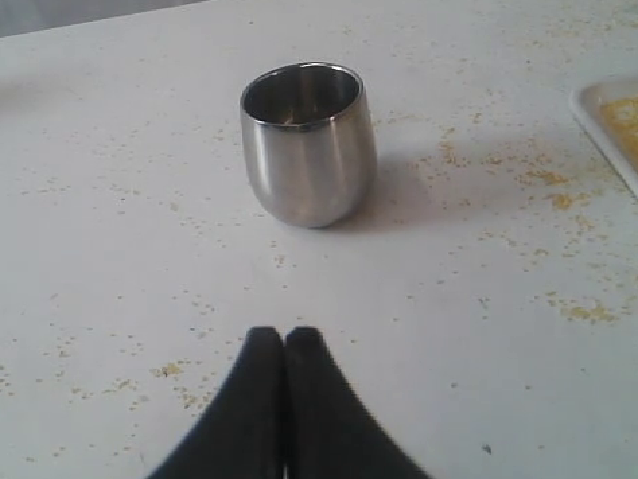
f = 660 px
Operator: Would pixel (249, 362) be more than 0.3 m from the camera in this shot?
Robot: no
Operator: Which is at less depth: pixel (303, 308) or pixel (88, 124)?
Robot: pixel (303, 308)
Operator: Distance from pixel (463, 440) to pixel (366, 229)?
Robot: 0.14 m
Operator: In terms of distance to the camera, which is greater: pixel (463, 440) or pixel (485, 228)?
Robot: pixel (485, 228)
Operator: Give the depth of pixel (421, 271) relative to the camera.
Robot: 0.34 m
